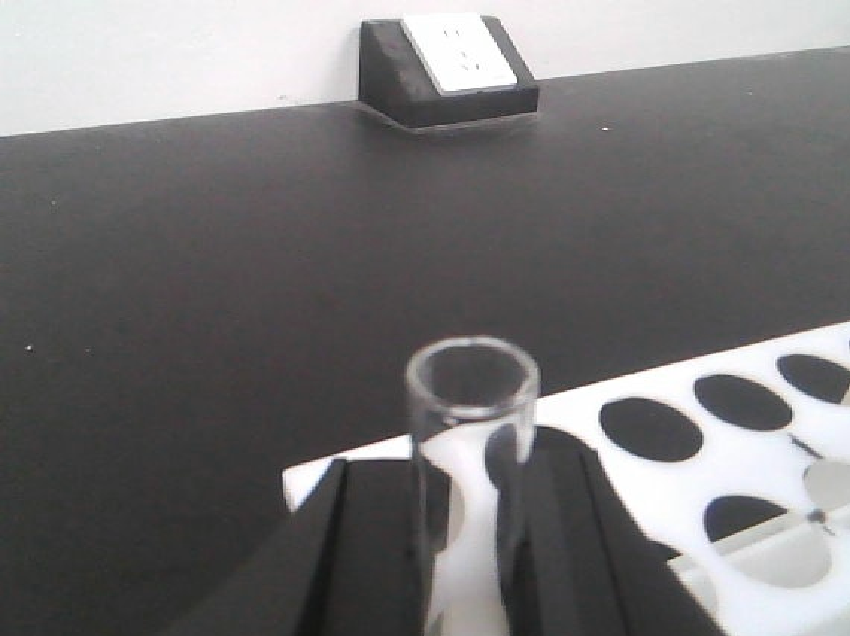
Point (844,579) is 8.6cm above the table.
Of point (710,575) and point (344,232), point (344,232) is lower.
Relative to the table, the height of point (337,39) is 5.3cm.
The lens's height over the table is 19.8cm.
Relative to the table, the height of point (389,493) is 12.0cm.
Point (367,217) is 0.0cm above the table.
